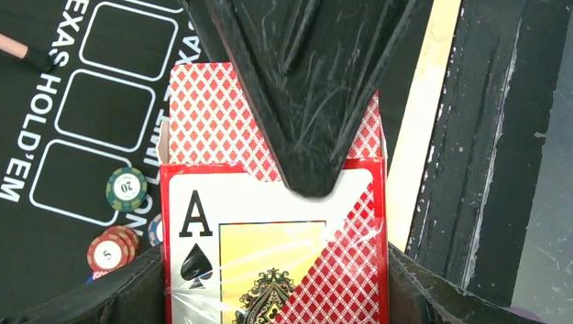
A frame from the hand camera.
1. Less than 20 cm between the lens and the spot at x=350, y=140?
yes
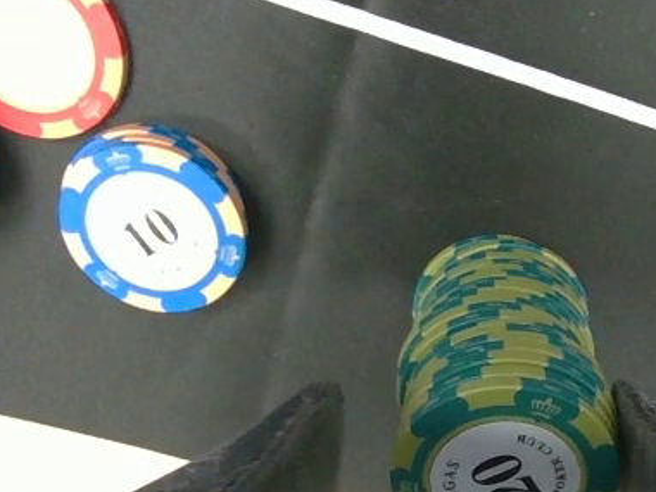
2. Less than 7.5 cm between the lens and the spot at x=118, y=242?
no
